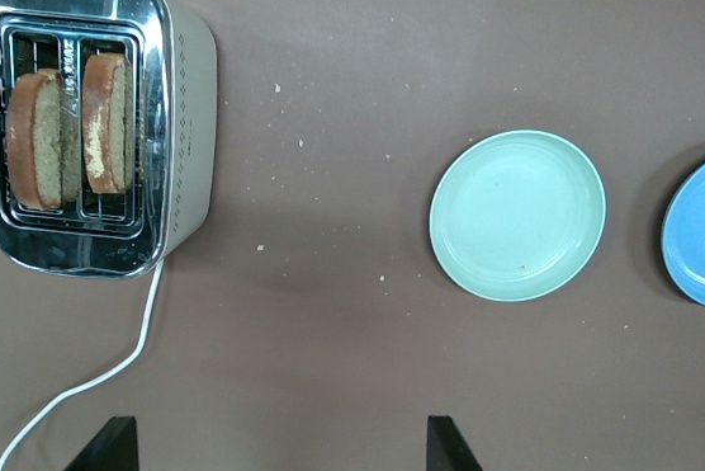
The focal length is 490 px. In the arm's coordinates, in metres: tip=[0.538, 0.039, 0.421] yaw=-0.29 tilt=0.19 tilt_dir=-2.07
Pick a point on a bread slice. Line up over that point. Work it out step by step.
Bread slice: at (109, 142)
Spot straight below the gripper: (320, 195)
Gap right in the image ~ -0.142 m
Gap up in the image ~ 0.079 m
Image right, in the arm's axes = (cos(yaw), sin(yaw)) = (cos(-0.29), sin(-0.29)) = (0.958, -0.286)
Image up, in the arm's axes = (-sin(yaw), cos(yaw)) = (0.286, 0.958)
Move = gap right * image right + gap up * image up = -0.142 * (0.958, -0.286) + 0.079 * (0.286, 0.958) = (-0.113, 0.116) m
Goal = tip + move = (0.538, 0.039) + (-0.113, 0.116) = (0.425, 0.155) m
Length of the move = sqrt((-0.113)**2 + 0.116**2) = 0.162 m
Already lined up (within 0.02 m)? 0.162 >= 0.02, so no
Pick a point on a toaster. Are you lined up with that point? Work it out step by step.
Toaster: at (50, 12)
Spot straight below the gripper: (320, 195)
Gap right in the image ~ -0.192 m
Gap up in the image ~ 0.172 m
Image right, in the arm's axes = (cos(yaw), sin(yaw)) = (cos(-0.29), sin(-0.29)) = (0.958, -0.286)
Image up, in the arm's axes = (-sin(yaw), cos(yaw)) = (0.286, 0.958)
Move = gap right * image right + gap up * image up = -0.192 * (0.958, -0.286) + 0.172 * (0.286, 0.958) = (-0.135, 0.220) m
Goal = tip + move = (0.538, 0.039) + (-0.135, 0.220) = (0.403, 0.259) m
Length of the move = sqrt((-0.135)**2 + 0.220**2) = 0.258 m
Lined up (within 0.02 m)? 0.258 >= 0.02, so no
